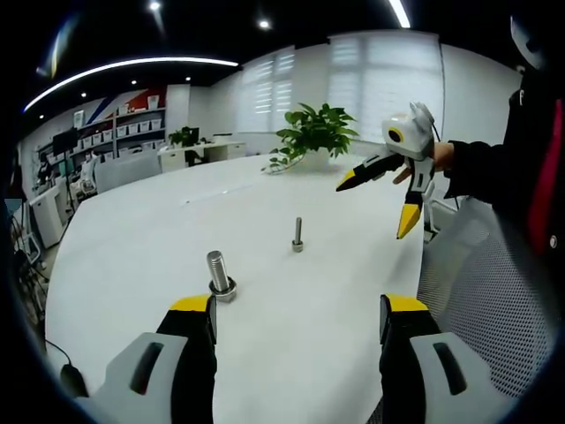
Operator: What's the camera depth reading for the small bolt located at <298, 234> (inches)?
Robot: Roughly 12.2 inches from the viewpoint.
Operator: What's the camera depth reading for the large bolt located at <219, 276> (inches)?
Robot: Roughly 7.7 inches from the viewpoint.
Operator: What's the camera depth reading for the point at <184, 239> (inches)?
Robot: Roughly 12.8 inches from the viewpoint.
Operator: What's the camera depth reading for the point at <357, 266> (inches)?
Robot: Roughly 11.3 inches from the viewpoint.
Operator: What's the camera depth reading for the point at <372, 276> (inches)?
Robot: Roughly 10.3 inches from the viewpoint.
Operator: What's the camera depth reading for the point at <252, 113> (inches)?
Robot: Roughly 136.6 inches from the viewpoint.
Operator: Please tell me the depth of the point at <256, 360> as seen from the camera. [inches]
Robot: It's about 5.6 inches away.
